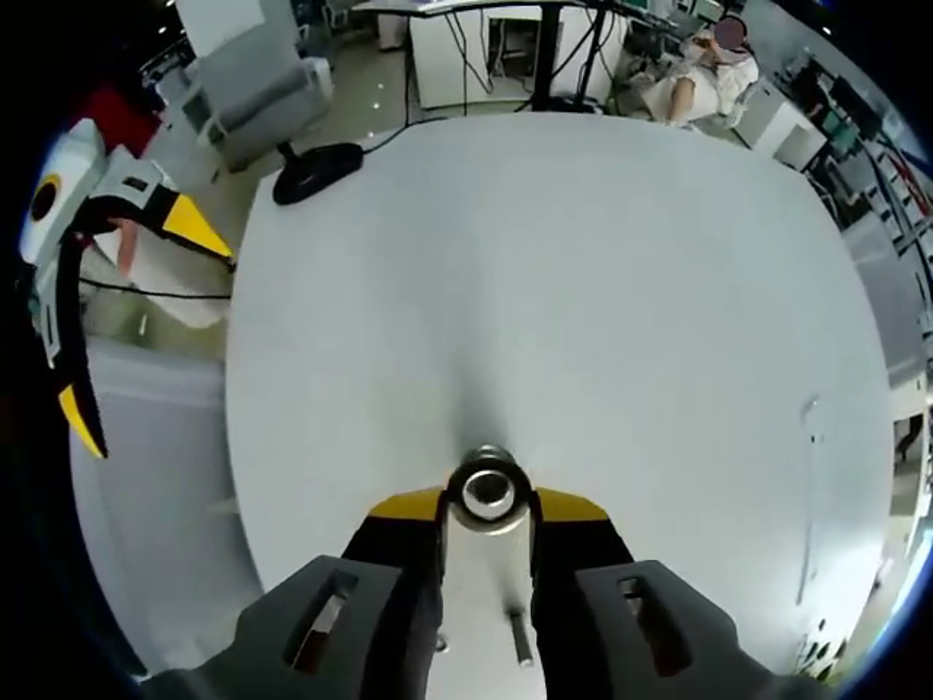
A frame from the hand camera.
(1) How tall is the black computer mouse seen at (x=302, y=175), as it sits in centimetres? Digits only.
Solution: 3.3
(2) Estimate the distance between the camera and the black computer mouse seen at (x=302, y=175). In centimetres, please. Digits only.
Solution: 24.3
